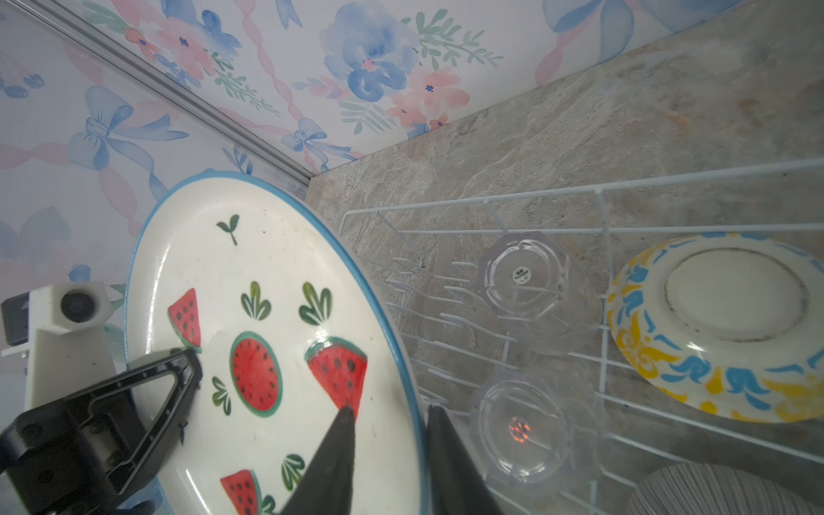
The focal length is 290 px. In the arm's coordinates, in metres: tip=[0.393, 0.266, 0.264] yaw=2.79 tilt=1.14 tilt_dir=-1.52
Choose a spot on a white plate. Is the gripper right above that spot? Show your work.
White plate: pixel (716, 299)
Spot straight below the gripper: (401, 423)
Gap right in the picture ≈ 0.116 m
Gap up in the picture ≈ 0.059 m
Picture right, in the arm's axes = (cos(yaw), sin(yaw)) = (cos(2.79), sin(2.79)) = (-0.939, 0.344)
Picture up, in the arm's axes = (-sin(yaw), cos(yaw)) = (-0.344, -0.939)
Move = gap right × picture right + gap up × picture up = 0.116 × (-0.939, 0.344) + 0.059 × (-0.344, -0.939) = (-0.129, -0.015) m
Target = tip + move = (0.393, 0.266) + (-0.129, -0.015) = (0.264, 0.251) m
Length of the move = √((-0.129)² + (-0.015)²) = 0.130 m
Lined up (within 0.02 m)? 0.130 ≥ 0.02, so no
